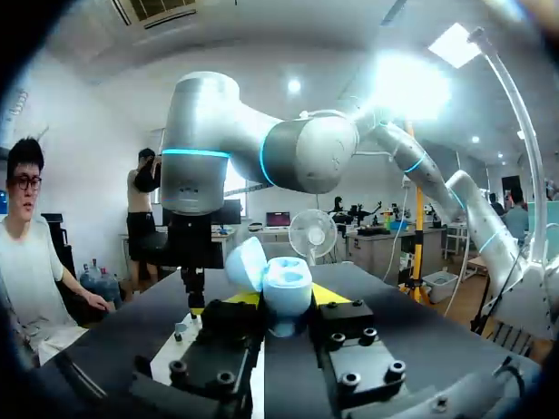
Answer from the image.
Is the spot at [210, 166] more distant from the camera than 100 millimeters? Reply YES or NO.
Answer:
YES
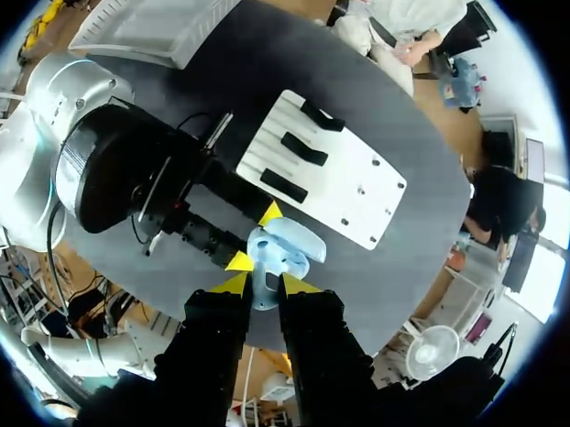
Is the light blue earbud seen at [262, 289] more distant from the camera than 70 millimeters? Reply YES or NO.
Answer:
YES
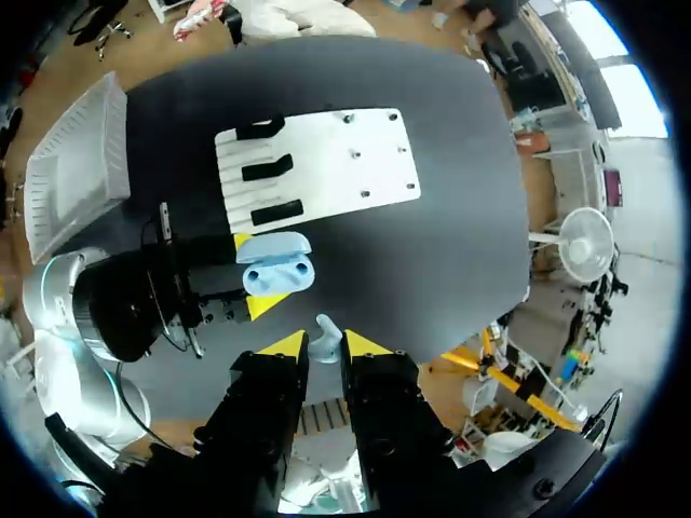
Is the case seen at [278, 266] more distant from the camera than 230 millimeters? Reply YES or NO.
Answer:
NO
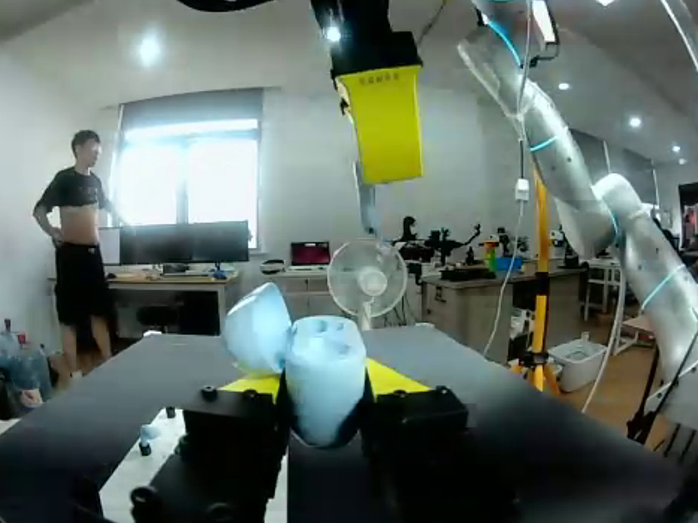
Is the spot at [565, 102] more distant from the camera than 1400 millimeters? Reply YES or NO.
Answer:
YES
